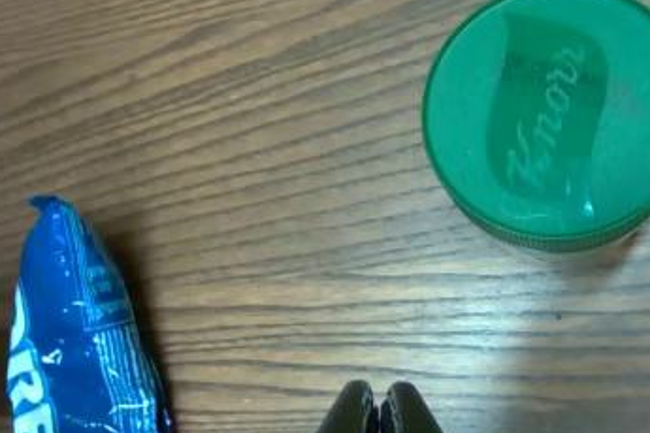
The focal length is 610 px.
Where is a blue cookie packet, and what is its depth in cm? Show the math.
Position in the image: (85, 388)
Endpoints: (6, 378), (145, 356)
Size in pixels = sqrt((145 - 6)^2 + (378 - 356)^2) = 141 px
True size ≈ 5.3 cm
Distance = focal length * true size / size in pixels = 610 * 5.3 / 141 = 22.9 cm
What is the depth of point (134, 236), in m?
0.273
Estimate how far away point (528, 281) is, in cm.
22.2
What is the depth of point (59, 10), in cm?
31.2
